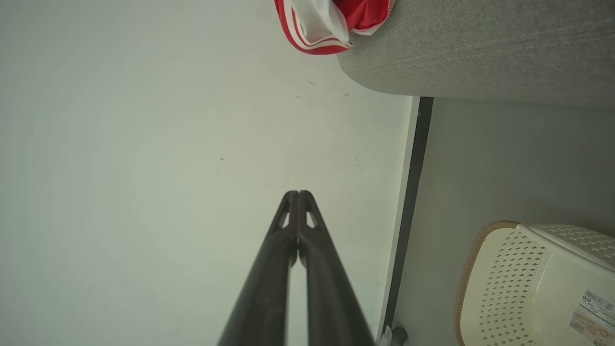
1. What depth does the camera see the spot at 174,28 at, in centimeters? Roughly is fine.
Approximately 48 centimeters
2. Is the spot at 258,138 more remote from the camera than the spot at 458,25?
Yes
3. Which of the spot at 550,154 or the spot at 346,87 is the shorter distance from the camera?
The spot at 550,154
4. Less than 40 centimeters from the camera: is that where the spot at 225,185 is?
No
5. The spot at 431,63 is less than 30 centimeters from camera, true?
Yes
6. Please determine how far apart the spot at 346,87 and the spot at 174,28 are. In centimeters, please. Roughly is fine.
Approximately 41 centimeters
